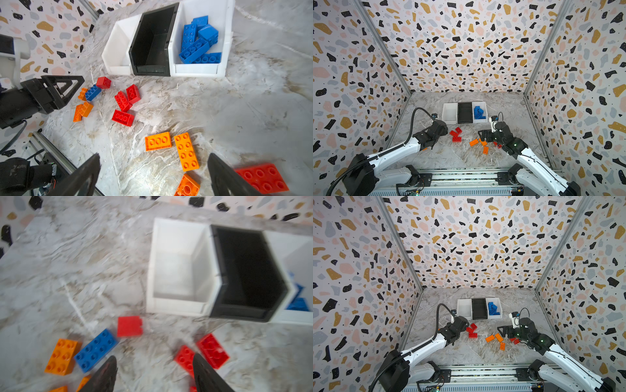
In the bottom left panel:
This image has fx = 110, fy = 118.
the loose blue lego at (96, 350) lateral offset from the jaws: Left 3.8 in.
the loose blue lego at (96, 350) forward separation from fingertips along the approach axis: 2.8 in.
